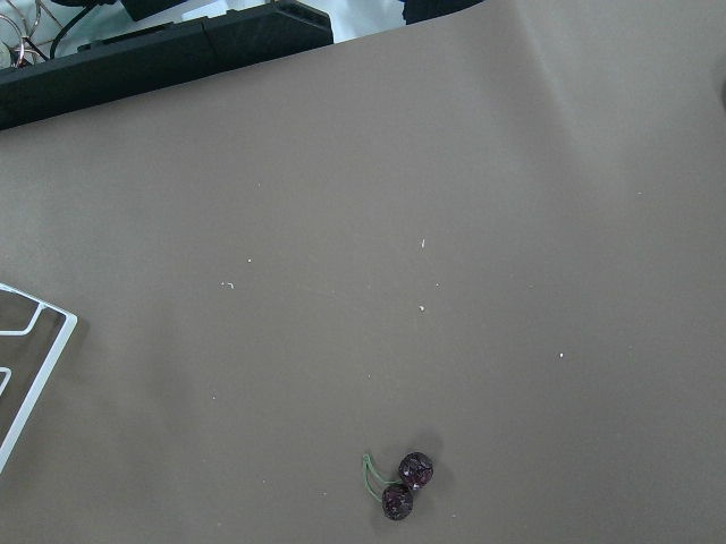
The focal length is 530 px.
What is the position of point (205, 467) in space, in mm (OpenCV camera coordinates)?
(-122, 149, 409)

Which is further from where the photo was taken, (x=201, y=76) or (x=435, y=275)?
(x=201, y=76)

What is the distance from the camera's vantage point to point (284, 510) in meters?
0.402

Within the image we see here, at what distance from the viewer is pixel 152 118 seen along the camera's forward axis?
1.540 feet

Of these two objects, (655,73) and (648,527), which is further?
(655,73)

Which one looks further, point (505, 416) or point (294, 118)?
point (294, 118)

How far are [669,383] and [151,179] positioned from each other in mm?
460

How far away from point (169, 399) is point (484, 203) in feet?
1.000

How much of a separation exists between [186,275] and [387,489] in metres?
0.234

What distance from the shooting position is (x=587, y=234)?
1.453ft

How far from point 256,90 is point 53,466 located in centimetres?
35.4

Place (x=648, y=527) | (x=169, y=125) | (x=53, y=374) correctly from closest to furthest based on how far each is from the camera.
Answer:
1. (x=648, y=527)
2. (x=53, y=374)
3. (x=169, y=125)

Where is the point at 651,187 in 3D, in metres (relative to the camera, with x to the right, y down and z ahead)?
(0.246, -0.075, 0.451)

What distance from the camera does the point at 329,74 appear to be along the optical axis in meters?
0.476

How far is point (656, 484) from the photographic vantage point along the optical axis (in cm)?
40.3

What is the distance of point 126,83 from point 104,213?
0.380ft

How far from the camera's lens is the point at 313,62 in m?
0.478

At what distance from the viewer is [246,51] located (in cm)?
46.6

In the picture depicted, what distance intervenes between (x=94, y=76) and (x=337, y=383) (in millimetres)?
327

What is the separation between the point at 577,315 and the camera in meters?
0.429

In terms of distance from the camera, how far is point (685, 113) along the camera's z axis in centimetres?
46.4

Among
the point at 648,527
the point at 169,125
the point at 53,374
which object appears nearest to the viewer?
the point at 648,527

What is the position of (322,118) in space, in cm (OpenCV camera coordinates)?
(-3.6, -13.9, 46.7)
